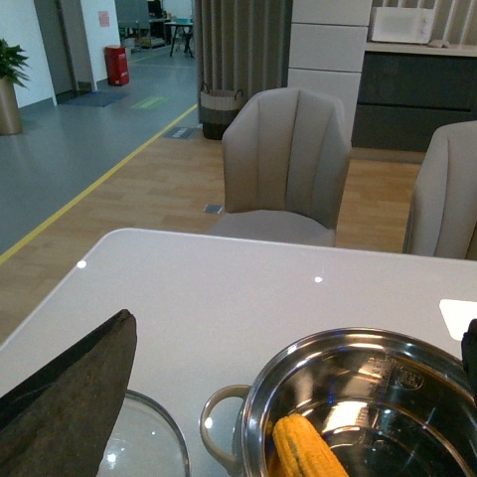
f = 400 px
Give the straight-line distance between the corn at (305, 454) and the tool tip. (in cm) Leave out the unit.
Answer:
22.8
Euclidean distance, fingertips → the pot at (387, 397)? (in cm) Leave out the unit.
Answer:
34.2
